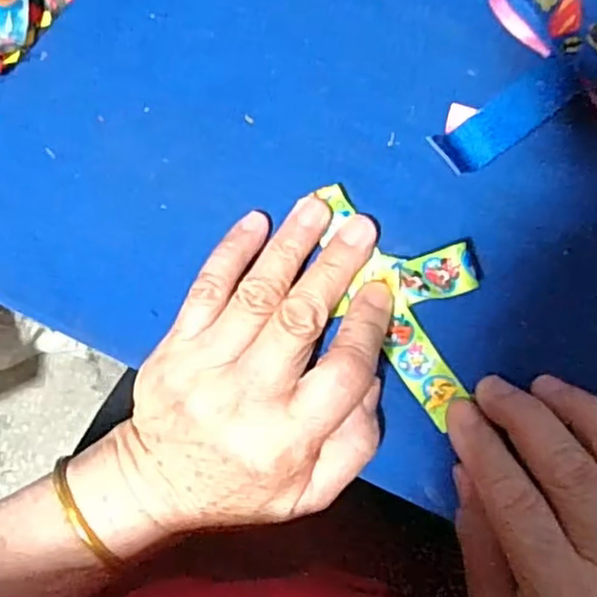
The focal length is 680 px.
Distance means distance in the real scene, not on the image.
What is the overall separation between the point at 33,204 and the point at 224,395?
0.13 meters

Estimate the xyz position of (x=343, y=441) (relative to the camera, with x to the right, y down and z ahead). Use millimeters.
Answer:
(20, 62, 299)

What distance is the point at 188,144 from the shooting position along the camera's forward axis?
12.30 inches

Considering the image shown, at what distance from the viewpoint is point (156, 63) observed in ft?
1.02

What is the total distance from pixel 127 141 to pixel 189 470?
0.492 ft

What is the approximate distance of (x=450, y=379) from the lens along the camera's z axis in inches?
12.28

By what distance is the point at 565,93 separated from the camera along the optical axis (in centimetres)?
28.3

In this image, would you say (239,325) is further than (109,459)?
No

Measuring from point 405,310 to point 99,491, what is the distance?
162mm

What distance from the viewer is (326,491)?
305mm

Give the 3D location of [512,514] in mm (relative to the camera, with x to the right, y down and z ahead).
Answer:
(85, 86, 272)

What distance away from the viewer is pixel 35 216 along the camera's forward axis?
32.1cm

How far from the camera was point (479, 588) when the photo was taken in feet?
0.99

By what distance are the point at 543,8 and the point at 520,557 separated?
21.6cm

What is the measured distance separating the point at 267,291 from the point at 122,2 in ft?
0.48

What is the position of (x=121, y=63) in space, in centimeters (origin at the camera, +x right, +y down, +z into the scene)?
(-8.0, -10.6, 31.0)

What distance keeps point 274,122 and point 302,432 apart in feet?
0.45

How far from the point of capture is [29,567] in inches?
12.05

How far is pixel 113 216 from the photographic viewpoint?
317mm

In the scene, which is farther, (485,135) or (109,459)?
(109,459)
